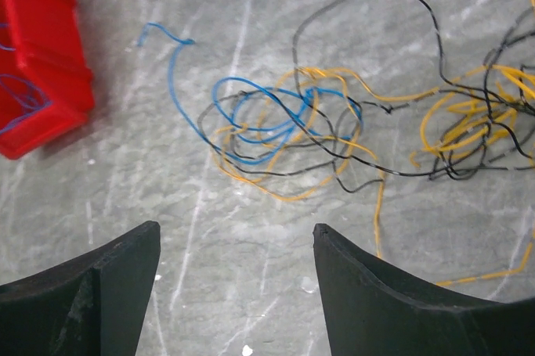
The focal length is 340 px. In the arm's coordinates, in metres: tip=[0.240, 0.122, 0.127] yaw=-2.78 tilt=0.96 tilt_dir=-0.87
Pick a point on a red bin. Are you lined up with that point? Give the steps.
Red bin: pixel (37, 58)
Going straight down, the gripper lands at: (310, 212)
Gap right in the picture ≈ -0.224 m
Gap up in the picture ≈ 0.133 m
Picture right, in the arm's axes = (cos(yaw), sin(yaw)) = (cos(-2.78), sin(-2.78)) = (-0.935, -0.354)
Picture up, in the arm's axes = (-sin(yaw), cos(yaw)) = (0.354, -0.935)
Move = gap right · picture right + gap up · picture up = -0.224 · (-0.935, -0.354) + 0.133 · (0.354, -0.935) = (0.257, -0.045) m
Goal = tip + move = (0.240, 0.122) + (0.257, -0.045) = (0.497, 0.077) m
Length of the move = √(0.257² + (-0.045)²) = 0.261 m
Lined up (within 0.02 m)? 0.261 ≥ 0.02, so no
